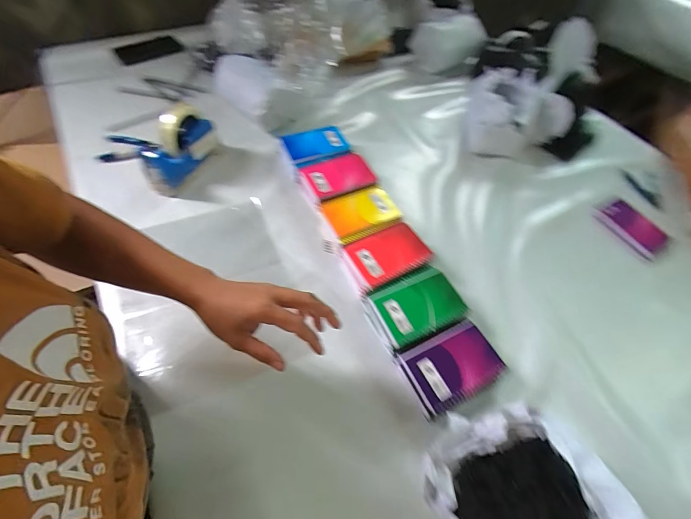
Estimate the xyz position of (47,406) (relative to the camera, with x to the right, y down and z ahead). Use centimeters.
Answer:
(-18.8, 9.2, 21.1)

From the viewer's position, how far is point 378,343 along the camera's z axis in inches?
19.97

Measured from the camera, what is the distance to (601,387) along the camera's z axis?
536 mm

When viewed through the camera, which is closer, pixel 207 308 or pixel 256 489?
pixel 207 308

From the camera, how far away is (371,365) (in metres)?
0.497

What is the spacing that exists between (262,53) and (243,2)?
12.9 centimetres

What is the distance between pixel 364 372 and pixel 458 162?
52.1 centimetres

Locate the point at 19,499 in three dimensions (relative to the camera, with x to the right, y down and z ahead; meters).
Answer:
(-0.176, 0.129, 0.181)

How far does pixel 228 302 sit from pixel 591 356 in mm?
600

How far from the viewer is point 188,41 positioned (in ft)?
2.934

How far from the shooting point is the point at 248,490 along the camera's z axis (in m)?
0.407

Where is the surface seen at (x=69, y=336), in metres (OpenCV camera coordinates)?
(-0.209, 0.058, 0.254)

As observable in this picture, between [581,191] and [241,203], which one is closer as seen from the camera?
[241,203]

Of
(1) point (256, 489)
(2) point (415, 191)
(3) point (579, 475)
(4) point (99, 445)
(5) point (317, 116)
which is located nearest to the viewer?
(4) point (99, 445)

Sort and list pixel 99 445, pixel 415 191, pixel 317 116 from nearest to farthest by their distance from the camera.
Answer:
pixel 99 445, pixel 415 191, pixel 317 116

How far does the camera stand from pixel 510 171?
76.0 centimetres

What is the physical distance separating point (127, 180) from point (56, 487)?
0.627m

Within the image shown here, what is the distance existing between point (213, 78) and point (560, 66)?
822mm

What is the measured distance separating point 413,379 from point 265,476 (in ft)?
0.735

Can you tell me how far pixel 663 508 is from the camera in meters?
0.426

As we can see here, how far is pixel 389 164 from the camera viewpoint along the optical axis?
2.423ft

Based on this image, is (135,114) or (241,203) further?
(135,114)

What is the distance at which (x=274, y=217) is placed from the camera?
25.34 inches
